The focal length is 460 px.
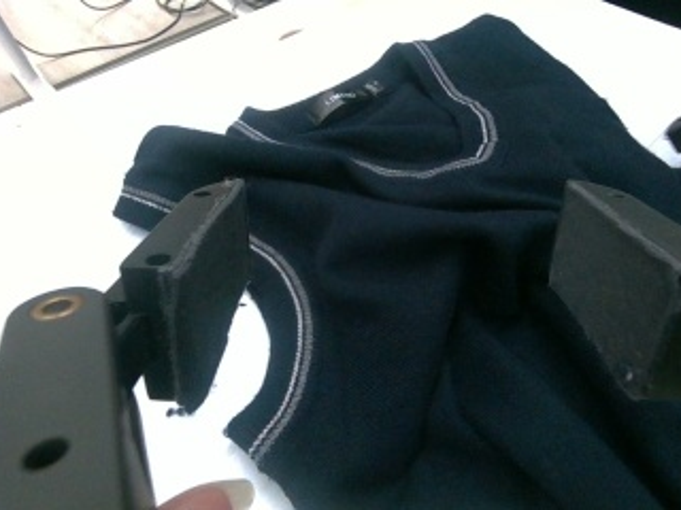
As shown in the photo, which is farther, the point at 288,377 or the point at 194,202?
the point at 288,377

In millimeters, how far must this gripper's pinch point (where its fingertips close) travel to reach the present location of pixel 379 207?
161

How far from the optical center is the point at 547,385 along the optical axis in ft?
0.668

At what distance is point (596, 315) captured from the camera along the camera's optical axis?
9.4 cm

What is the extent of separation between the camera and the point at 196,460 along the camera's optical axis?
8.10 inches

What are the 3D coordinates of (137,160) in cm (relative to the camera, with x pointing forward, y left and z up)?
(29.1, 12.3, 5.8)

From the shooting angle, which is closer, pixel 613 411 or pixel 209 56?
pixel 613 411

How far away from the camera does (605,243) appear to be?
0.091m

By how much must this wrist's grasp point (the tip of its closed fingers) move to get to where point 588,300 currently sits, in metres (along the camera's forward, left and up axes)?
(-0.010, -0.042, -0.015)

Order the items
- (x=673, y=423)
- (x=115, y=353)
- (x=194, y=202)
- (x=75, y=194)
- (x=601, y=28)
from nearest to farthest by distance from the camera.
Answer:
(x=115, y=353) < (x=194, y=202) < (x=673, y=423) < (x=75, y=194) < (x=601, y=28)

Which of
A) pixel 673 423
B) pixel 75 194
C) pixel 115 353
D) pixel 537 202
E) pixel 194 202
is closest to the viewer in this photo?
pixel 115 353

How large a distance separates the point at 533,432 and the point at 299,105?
26.1cm

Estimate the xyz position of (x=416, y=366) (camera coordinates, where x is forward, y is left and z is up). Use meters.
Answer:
(0.218, -0.036, -0.053)

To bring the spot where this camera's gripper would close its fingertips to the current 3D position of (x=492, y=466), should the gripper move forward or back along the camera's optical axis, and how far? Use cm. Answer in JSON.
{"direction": "forward", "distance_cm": 8.3}

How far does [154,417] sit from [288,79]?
0.276m

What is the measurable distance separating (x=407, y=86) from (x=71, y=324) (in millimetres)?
326

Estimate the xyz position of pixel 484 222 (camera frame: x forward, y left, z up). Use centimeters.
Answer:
(23.9, -7.6, 1.7)

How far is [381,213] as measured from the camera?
264 millimetres

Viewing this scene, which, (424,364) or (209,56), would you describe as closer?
(424,364)

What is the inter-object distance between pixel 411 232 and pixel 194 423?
0.143 metres

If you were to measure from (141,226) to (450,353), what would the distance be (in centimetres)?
19.8

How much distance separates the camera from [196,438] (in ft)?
0.693

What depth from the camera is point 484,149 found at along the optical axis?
29.8 cm

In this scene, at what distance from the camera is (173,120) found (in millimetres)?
353

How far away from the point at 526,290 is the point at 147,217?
0.222 meters

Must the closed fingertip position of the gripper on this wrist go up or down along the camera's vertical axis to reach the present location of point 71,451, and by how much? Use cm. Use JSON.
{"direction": "down", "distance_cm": 2.5}

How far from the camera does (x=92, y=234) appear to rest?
28.8 cm
